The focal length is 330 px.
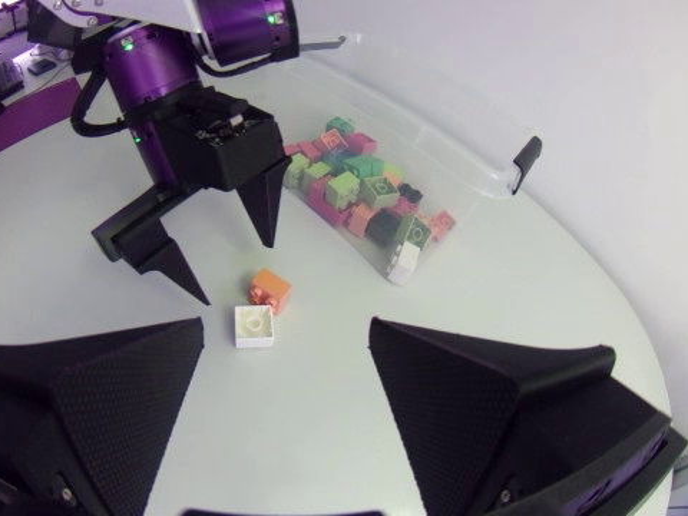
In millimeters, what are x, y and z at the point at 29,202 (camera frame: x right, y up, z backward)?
(-416, 70, -279)

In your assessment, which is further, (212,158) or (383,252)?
(383,252)

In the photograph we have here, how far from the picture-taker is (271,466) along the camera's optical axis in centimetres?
21.3

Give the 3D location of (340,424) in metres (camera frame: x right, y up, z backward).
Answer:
(0.001, -0.139, -0.248)

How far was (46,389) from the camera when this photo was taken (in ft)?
0.10

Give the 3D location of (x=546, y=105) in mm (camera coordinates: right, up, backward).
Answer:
(382, 263, -461)

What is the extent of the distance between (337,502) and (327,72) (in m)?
0.35

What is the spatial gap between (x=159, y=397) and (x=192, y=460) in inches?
7.32

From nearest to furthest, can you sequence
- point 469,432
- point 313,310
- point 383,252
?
1. point 469,432
2. point 313,310
3. point 383,252

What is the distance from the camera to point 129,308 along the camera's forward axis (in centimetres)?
25.4

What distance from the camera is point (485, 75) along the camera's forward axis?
0.51m

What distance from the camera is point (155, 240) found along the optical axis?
17.5 cm

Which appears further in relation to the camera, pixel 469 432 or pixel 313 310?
pixel 313 310

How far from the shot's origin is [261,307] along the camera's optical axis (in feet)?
0.89

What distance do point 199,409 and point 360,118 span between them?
0.27 m

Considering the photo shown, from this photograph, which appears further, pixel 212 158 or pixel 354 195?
pixel 354 195

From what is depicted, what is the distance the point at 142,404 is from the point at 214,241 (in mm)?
284

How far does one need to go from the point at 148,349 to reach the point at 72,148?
20.12 inches

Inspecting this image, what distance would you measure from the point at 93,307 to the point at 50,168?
10.90 inches

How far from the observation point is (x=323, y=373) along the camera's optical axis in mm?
272

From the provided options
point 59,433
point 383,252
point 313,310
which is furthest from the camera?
point 383,252

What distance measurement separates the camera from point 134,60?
0.13 metres

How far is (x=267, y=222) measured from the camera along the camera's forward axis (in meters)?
0.27
